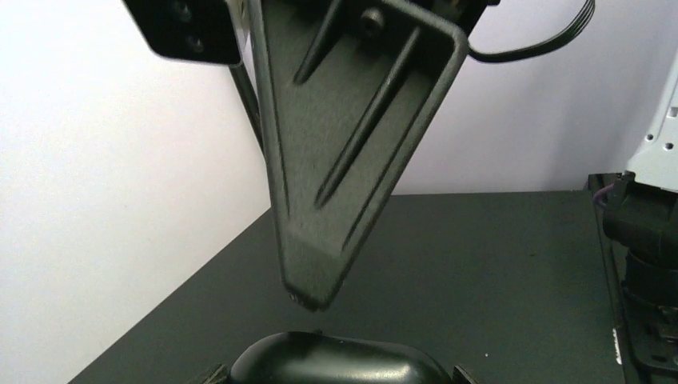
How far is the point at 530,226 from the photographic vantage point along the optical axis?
56.3 centimetres

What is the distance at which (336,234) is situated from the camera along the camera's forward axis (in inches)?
3.39

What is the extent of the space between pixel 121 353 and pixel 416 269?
0.51 m

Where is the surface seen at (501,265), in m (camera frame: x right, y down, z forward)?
(0.232, 0.102, 0.503)

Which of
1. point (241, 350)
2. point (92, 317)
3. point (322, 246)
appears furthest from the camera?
point (92, 317)

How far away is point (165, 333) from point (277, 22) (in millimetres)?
629

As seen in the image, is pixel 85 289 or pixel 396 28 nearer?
pixel 396 28

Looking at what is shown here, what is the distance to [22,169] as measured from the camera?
1.704ft

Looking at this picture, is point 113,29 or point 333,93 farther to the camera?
point 113,29

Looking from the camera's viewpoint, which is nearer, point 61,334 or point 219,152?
point 61,334

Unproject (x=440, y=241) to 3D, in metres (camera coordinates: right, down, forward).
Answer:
(0.170, 0.079, 0.596)

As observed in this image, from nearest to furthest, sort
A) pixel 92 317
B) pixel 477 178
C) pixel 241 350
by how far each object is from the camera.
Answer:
pixel 241 350, pixel 92 317, pixel 477 178

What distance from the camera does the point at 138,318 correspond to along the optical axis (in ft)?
2.17

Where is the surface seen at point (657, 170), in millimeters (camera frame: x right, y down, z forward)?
(284, -22, 309)

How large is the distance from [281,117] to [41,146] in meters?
0.64

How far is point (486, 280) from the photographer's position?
486 mm

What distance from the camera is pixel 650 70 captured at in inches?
20.83

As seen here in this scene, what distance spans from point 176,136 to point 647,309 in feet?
2.65

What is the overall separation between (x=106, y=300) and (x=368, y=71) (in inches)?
27.94

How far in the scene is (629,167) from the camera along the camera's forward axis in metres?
0.33

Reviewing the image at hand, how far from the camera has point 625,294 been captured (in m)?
0.39

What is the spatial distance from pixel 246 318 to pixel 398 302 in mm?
247

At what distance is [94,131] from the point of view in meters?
0.60
